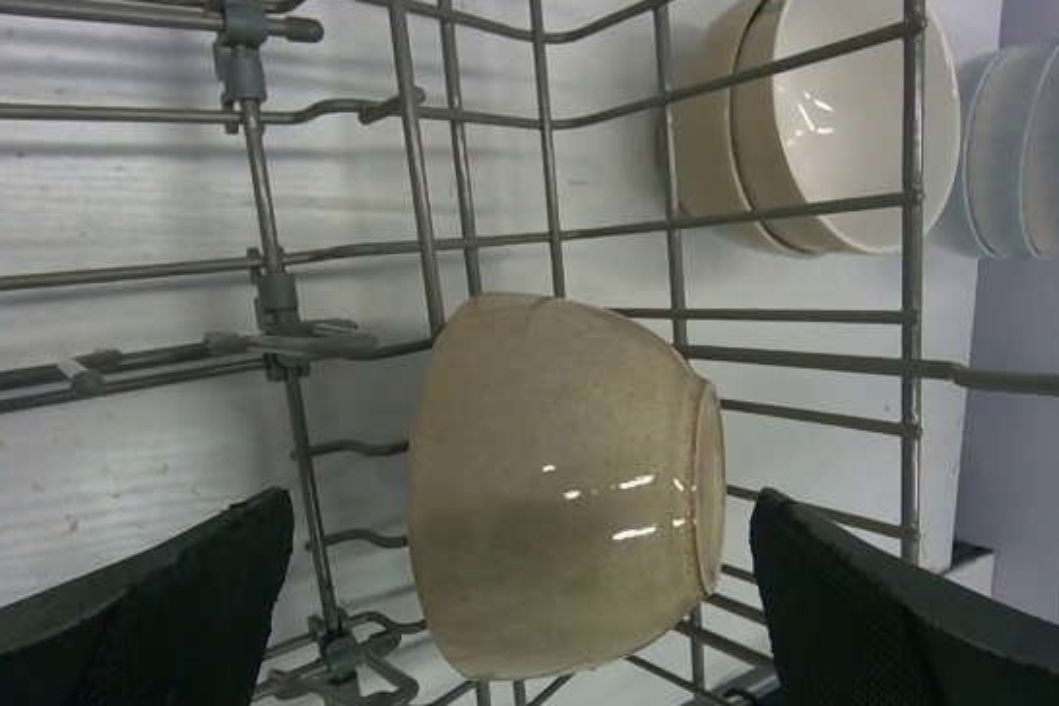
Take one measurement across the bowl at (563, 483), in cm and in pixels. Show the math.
Physical size ~ 10.1 cm
Opposite edges: (567, 299), (567, 673)
Size in pixels = 673 - 299 = 374 px
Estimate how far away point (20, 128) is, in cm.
19.2
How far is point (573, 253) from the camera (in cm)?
32.7
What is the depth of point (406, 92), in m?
0.190
